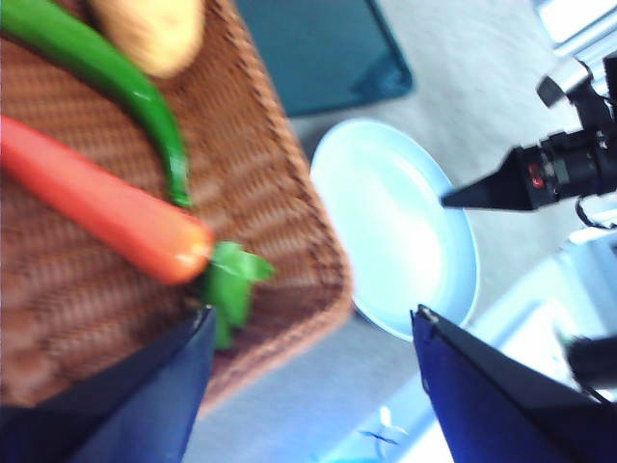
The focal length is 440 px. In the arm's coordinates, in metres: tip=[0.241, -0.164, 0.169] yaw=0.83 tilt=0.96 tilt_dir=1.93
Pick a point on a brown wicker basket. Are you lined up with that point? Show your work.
Brown wicker basket: at (288, 222)
Spot straight below the gripper: (166, 383)
Gap right in the image ≈ 0.054 m
Gap up in the image ≈ 0.101 m
Image right, in the arm's axes = (cos(yaw), sin(yaw)) = (cos(0.83), sin(0.83)) = (0.675, 0.738)
Image up, in the arm's axes = (-sin(yaw), cos(yaw)) = (-0.738, 0.675)
Move = gap right × image right + gap up × image up = 0.054 × (0.675, 0.738) + 0.101 × (-0.738, 0.675) = (-0.038, 0.108) m
New position = tip + move = (0.241, -0.164) + (-0.038, 0.108) = (0.203, -0.056) m
Distance to move = √((-0.038)² + 0.108²) = 0.114 m
Lined up (within 0.02 m)? 0.114 ≥ 0.02, so no
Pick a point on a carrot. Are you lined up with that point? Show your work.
Carrot: at (96, 206)
Spot straight below the gripper: (166, 383)
Gap right in the image ≈ -0.059 m
Gap up in the image ≈ 0.079 m
Image right, in the arm's axes = (cos(yaw), sin(yaw)) = (cos(0.83), sin(0.83)) = (0.675, 0.738)
Image up, in the arm's axes = (-sin(yaw), cos(yaw)) = (-0.738, 0.675)
Move = gap right × image right + gap up × image up = -0.059 × (0.675, 0.738) + 0.079 × (-0.738, 0.675) = (-0.098, 0.010) m
New position = tip + move = (0.241, -0.164) + (-0.098, 0.010) = (0.143, -0.154) m
Distance to move = √((-0.098)² + 0.010²) = 0.099 m
Lined up (within 0.02 m)? 0.099 ≥ 0.02, so no
